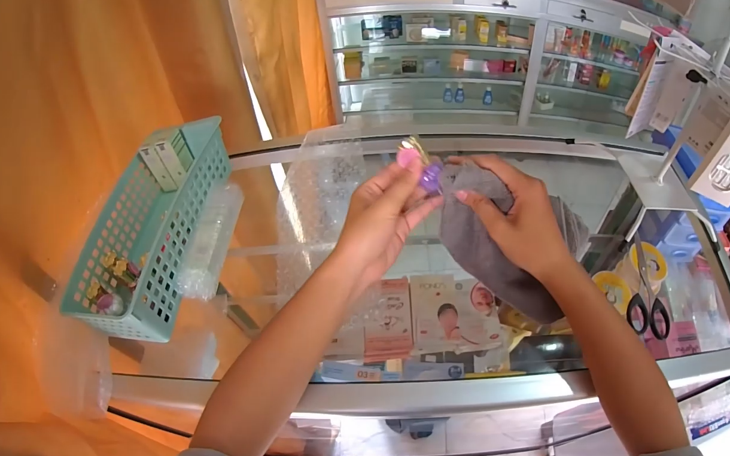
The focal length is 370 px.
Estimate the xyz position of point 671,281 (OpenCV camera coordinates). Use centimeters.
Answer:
(55.0, 6.4, 48.8)

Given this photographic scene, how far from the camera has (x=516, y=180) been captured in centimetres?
28.8

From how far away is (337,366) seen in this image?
37.1 centimetres

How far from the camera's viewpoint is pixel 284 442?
0.99 m

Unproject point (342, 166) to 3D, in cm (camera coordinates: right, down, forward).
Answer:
(-3.0, -8.2, 47.9)

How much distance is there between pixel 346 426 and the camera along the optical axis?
1203 mm

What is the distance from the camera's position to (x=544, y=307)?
1.004 feet

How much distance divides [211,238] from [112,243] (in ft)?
0.50

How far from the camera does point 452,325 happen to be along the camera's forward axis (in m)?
0.52

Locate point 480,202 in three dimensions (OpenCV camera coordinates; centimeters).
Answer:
(10.0, -2.5, 31.0)

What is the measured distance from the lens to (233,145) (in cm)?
71.3

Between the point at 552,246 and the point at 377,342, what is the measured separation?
12.38 inches

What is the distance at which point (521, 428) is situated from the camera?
1078 mm

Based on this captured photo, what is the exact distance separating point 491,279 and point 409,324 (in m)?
0.23

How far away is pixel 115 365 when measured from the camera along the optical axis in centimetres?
53.2
